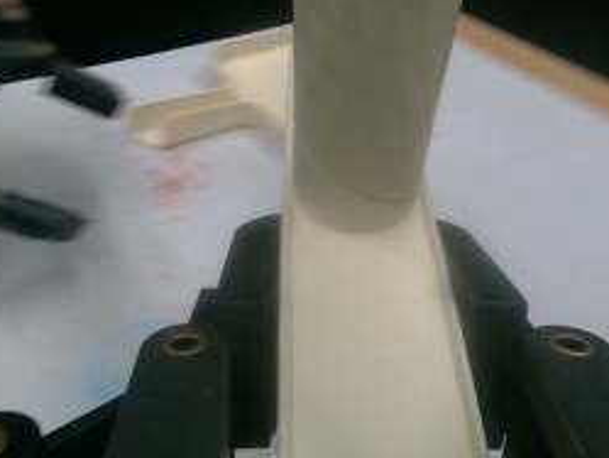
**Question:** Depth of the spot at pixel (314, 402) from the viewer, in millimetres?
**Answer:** 73 mm

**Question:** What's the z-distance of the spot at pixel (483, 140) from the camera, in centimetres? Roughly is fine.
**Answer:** 39 cm

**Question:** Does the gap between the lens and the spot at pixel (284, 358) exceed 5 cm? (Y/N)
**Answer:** Y

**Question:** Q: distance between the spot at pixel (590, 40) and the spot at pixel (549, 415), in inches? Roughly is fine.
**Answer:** 70 in

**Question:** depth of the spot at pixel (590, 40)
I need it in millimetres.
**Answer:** 1537 mm

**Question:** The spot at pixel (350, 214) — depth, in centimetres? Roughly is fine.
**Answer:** 10 cm

